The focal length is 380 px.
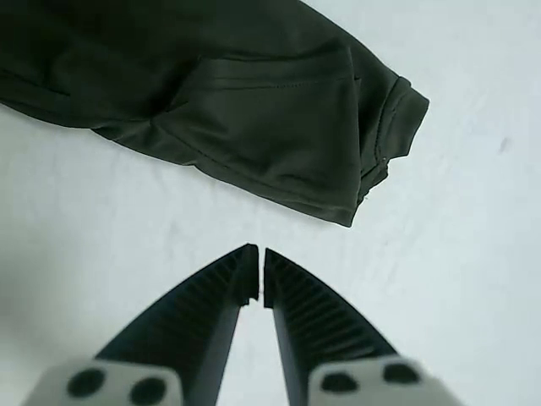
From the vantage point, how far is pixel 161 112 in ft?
0.76

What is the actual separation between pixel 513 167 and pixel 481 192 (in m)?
0.03

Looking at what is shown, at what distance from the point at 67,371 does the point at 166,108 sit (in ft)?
0.61

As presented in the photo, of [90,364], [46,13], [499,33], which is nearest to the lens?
[90,364]

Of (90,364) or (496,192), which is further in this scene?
(496,192)

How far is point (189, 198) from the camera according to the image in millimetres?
254

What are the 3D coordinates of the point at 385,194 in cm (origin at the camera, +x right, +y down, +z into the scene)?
(7.7, -0.7, 27.4)

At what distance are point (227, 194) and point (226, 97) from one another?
0.06m

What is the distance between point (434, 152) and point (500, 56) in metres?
0.09

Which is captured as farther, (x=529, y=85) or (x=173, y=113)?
(x=529, y=85)

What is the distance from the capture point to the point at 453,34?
270mm

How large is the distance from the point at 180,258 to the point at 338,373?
0.20 metres

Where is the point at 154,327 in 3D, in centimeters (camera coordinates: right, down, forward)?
(-3.0, 3.0, 9.2)

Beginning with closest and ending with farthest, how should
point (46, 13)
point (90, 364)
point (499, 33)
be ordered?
point (90, 364)
point (46, 13)
point (499, 33)

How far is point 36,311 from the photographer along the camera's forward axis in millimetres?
247

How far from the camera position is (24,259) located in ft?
0.80

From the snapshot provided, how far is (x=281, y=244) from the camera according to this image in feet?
0.87

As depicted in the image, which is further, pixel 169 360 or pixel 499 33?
pixel 499 33

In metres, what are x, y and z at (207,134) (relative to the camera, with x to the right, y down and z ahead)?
(-0.045, -0.043, 0.238)

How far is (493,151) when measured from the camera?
283mm

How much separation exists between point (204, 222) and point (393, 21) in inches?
7.42

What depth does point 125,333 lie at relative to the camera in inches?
3.49

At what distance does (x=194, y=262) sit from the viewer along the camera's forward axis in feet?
0.85
